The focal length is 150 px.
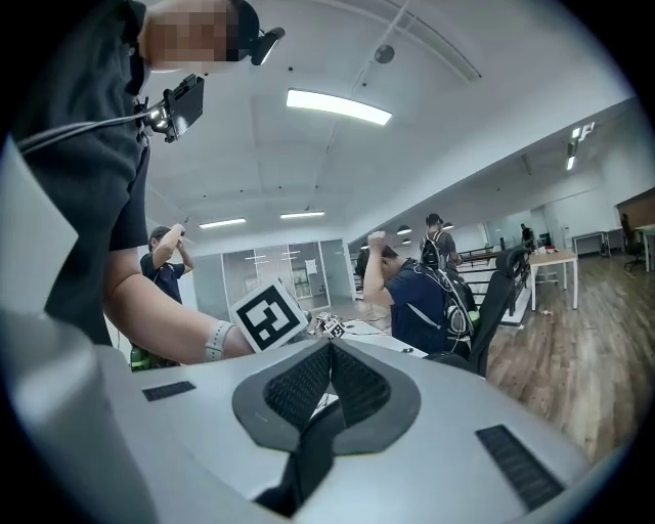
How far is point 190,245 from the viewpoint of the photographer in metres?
3.86

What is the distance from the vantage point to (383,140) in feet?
8.65

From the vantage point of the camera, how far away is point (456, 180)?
182.5cm

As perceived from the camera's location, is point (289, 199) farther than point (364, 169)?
Yes

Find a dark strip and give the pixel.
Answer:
(308,455)

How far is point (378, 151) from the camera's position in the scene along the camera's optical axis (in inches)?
116.91

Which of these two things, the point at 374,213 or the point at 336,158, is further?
the point at 374,213

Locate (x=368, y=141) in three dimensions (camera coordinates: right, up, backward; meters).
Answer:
(0.780, 2.479, -2.677)

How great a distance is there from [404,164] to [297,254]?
3.91 meters

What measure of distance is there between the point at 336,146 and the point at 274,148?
124.7 cm

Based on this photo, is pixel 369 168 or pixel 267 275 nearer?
pixel 369 168

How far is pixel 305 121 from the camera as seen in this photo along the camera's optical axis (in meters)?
2.07

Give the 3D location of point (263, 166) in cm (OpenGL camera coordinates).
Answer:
(-149.2, 210.6, -293.6)

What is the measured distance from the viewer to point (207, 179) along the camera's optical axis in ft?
8.96

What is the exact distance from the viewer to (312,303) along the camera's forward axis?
499.8cm

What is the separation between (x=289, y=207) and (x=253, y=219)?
123.5cm

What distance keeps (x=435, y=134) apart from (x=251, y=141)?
325.9 cm

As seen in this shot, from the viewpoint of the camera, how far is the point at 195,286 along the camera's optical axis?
3.84m
